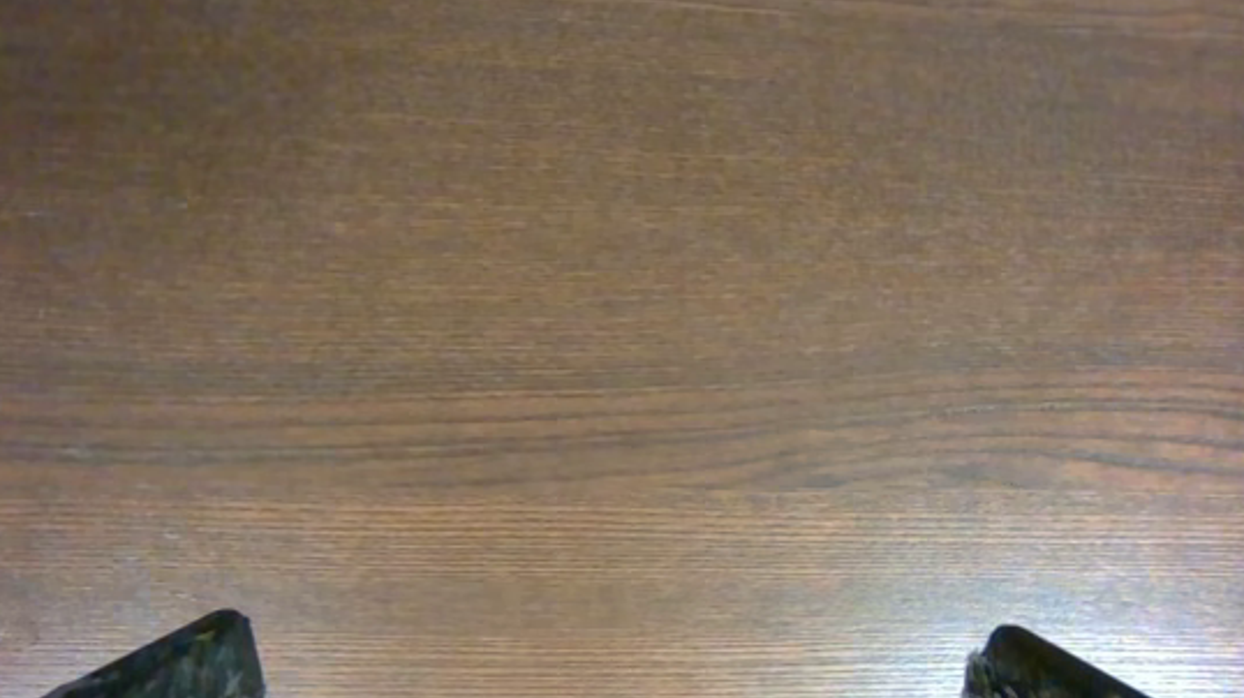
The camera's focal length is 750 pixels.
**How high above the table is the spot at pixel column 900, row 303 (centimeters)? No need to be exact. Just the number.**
0

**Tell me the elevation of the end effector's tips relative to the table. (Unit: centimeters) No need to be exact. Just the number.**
17

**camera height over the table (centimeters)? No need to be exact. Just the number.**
26

